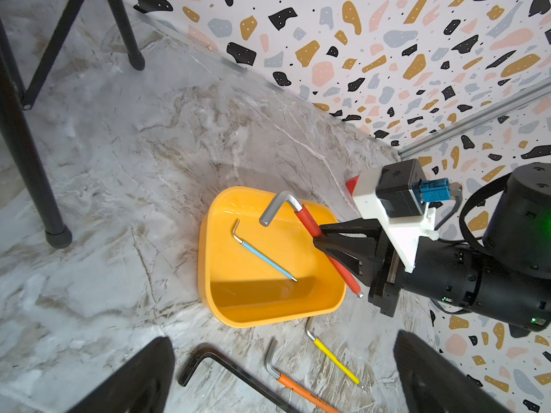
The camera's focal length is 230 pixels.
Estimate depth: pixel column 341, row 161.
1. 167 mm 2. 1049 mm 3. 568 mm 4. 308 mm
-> 3. 568 mm
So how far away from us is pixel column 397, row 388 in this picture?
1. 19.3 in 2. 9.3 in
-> 1. 19.3 in
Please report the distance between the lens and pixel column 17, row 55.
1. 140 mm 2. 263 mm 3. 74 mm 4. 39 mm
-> 2. 263 mm
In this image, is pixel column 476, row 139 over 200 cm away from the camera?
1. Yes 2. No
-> 2. No
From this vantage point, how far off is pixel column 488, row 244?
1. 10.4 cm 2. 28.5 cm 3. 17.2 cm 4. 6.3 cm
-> 3. 17.2 cm
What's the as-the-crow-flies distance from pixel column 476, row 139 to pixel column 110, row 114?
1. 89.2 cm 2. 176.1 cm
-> 1. 89.2 cm
